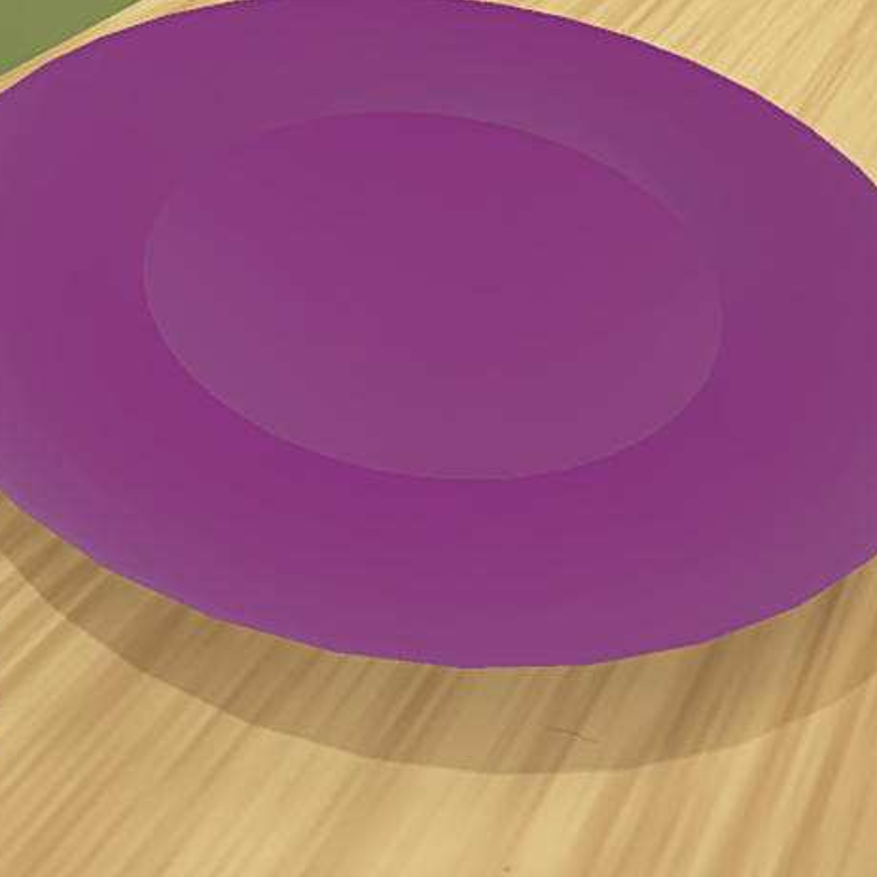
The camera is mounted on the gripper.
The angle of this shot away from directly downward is 44°.
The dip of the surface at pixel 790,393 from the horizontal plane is 14°.
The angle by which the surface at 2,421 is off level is 11°.
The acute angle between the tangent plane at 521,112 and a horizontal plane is 17°.
